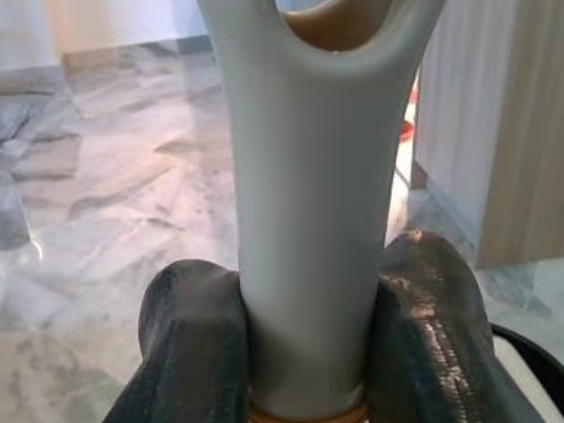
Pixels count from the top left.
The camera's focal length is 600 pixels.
Which is nearer to us in this shot, the broom grip seen at (305, 202) or pixel (552, 329)?
[a] pixel (552, 329)
[b] the broom grip seen at (305, 202)
b
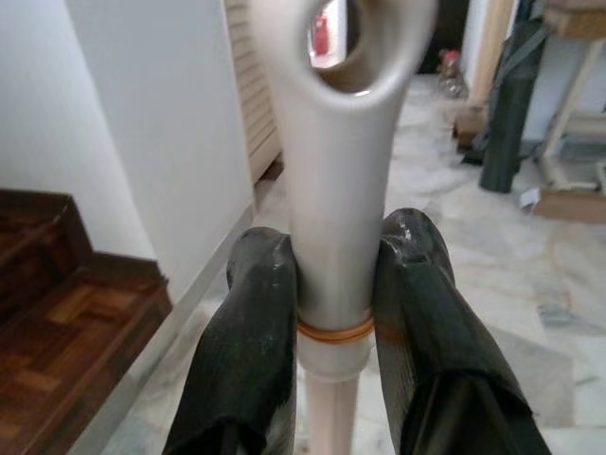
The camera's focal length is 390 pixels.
Which is nearer to us in this shot, the broom handle seen at (339, 217) or pixel (56, 322)?
[a] pixel (56, 322)
[b] the broom handle seen at (339, 217)
b
